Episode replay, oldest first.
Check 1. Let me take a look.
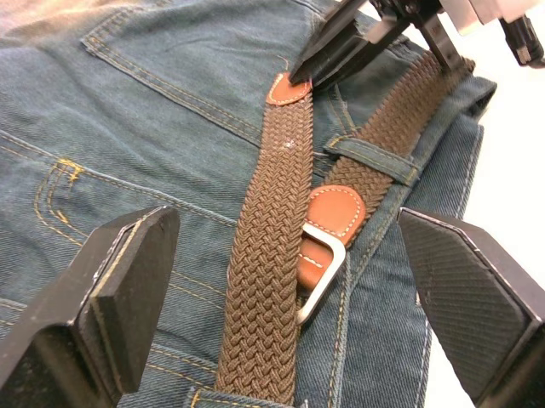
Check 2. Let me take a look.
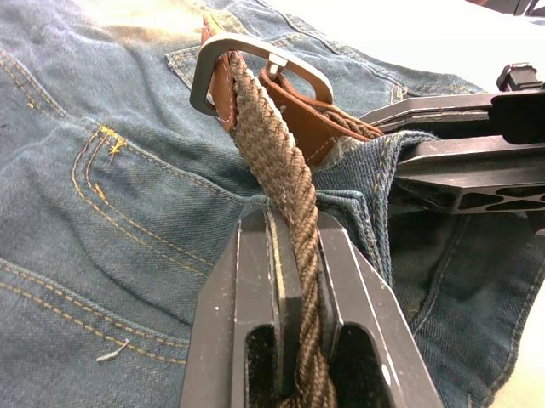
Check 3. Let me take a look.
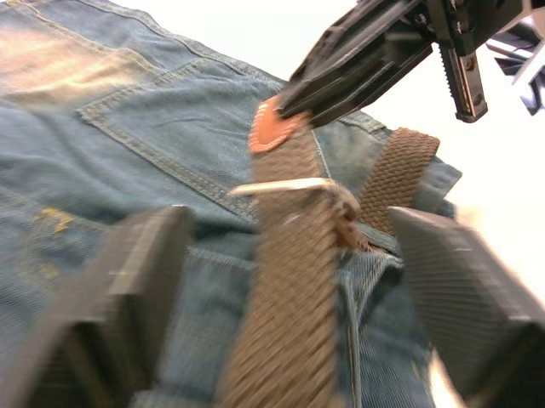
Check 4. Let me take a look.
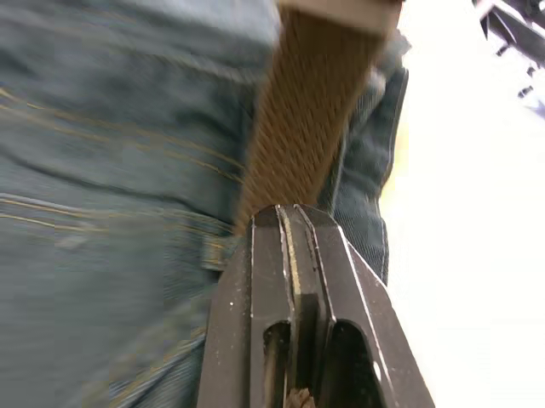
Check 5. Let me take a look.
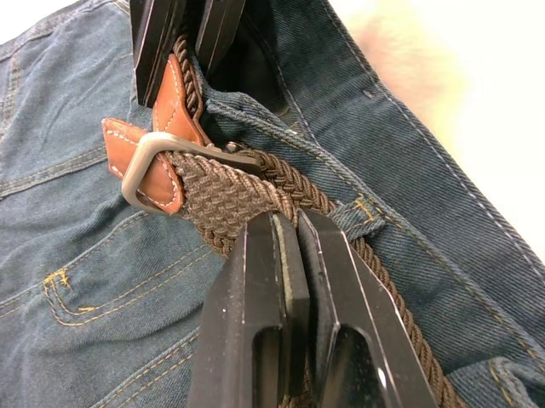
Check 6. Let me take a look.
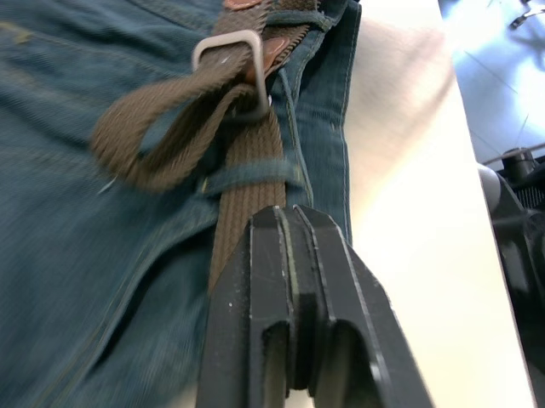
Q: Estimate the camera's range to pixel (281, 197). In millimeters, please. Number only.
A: 104
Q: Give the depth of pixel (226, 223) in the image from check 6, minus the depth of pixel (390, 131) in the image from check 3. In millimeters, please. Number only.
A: -181
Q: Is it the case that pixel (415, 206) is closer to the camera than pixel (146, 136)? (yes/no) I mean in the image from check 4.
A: no
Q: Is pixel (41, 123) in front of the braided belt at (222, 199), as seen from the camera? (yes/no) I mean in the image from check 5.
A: no
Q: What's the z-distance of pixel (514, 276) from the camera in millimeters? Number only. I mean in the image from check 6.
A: 342
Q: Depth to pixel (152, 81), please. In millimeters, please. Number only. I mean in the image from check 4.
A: 179
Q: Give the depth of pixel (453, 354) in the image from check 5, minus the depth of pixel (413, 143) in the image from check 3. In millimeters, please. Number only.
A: -141
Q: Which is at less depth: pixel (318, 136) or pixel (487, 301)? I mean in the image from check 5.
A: pixel (487, 301)
